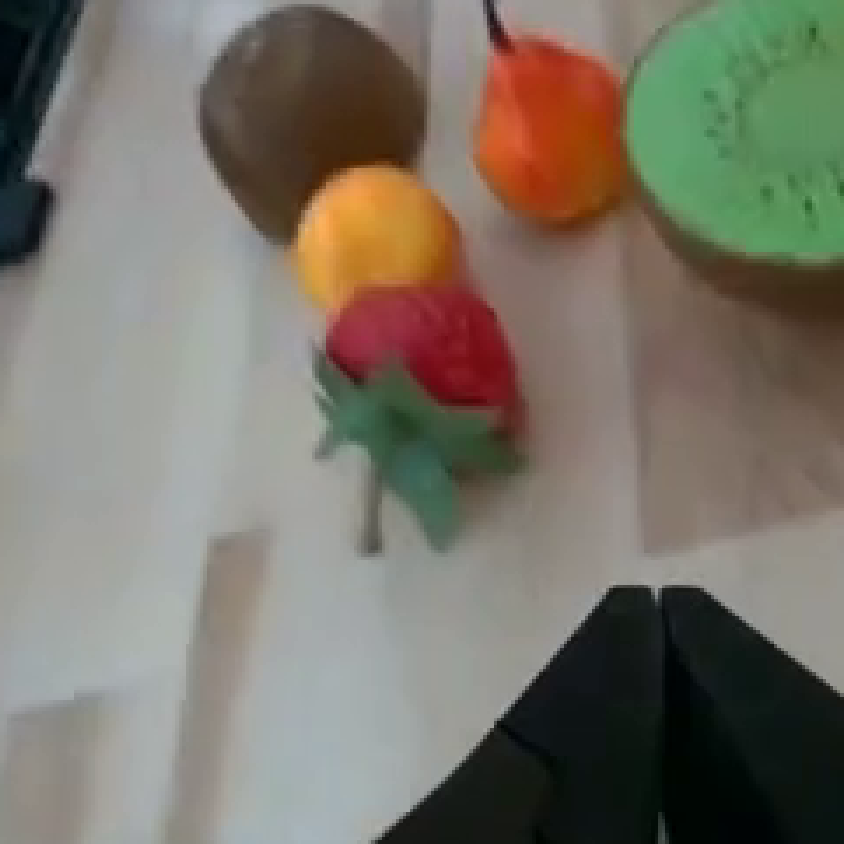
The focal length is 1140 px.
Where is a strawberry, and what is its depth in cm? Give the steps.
Pixel: (422, 400)
Endpoints: (414, 289), (427, 541)
Size in the image = √((427 - 414)² + (541 - 289)²) = 252 px
Real size ≈ 4.2 cm
Depth = focal length × real size / size in the image = 1140 × 4.2 / 252 = 19.0 cm
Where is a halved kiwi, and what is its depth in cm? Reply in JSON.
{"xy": [810, 89], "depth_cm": 15.7}
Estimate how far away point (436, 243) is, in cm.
20.1
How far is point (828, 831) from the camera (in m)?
0.061
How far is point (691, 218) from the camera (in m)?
0.155
